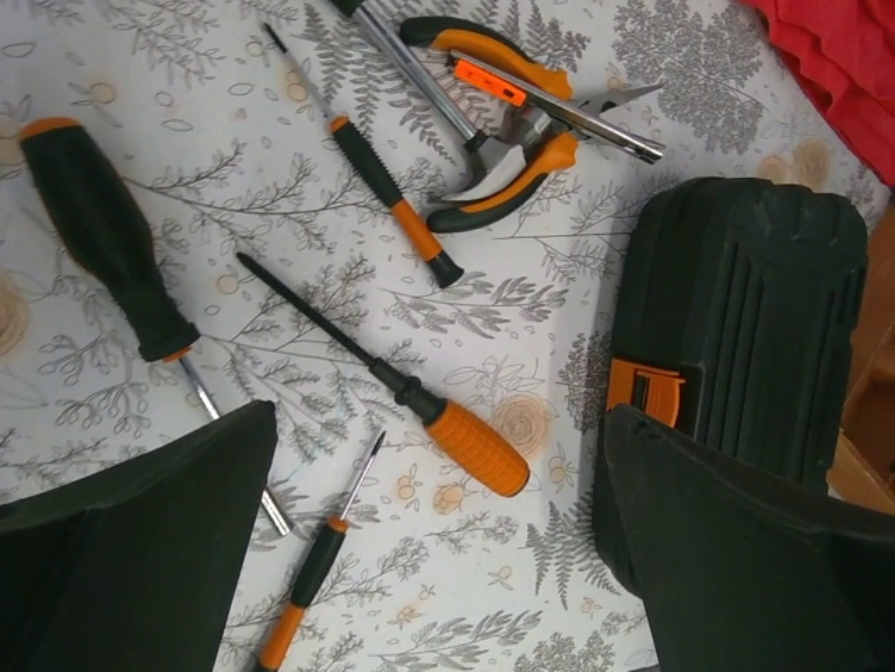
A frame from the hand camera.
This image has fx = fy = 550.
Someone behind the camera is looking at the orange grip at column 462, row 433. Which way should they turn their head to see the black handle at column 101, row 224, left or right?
left
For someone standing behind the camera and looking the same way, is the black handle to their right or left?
left
